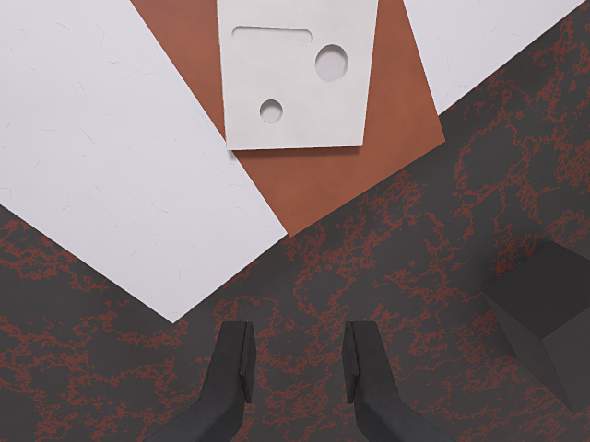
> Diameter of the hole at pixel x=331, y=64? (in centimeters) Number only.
4.1
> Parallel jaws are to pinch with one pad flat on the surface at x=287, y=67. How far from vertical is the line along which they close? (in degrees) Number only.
0
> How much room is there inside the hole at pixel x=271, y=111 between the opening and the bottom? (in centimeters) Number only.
1.5
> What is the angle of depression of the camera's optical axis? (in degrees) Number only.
61
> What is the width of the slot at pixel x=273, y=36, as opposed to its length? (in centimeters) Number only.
1.7
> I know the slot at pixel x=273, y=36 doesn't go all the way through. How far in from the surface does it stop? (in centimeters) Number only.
0.4
